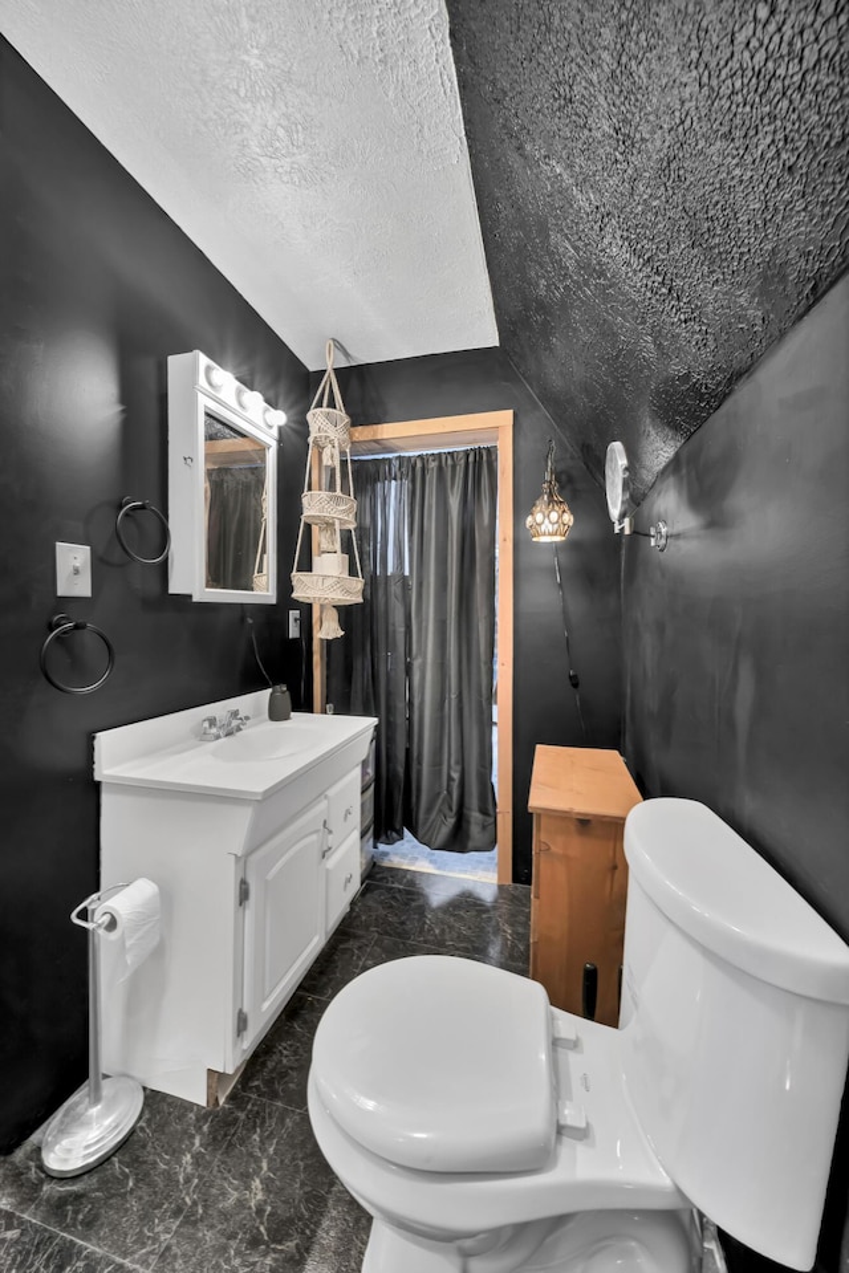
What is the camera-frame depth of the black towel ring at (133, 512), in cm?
134.9
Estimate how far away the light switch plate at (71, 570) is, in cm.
118.3
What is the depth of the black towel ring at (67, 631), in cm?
116.0
